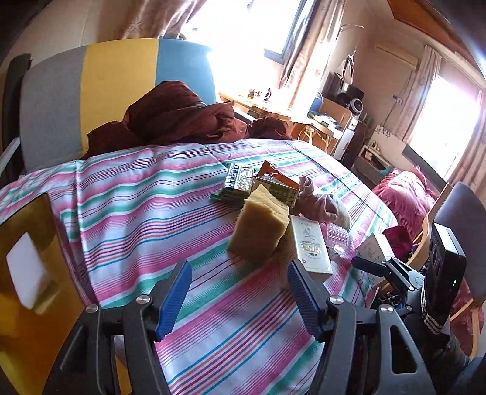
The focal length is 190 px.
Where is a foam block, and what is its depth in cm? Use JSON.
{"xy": [262, 221], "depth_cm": 22.3}
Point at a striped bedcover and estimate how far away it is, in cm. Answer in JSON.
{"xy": [132, 213], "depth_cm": 24.8}
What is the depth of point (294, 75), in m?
1.298
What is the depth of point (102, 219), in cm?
21.5
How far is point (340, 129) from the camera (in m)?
1.688
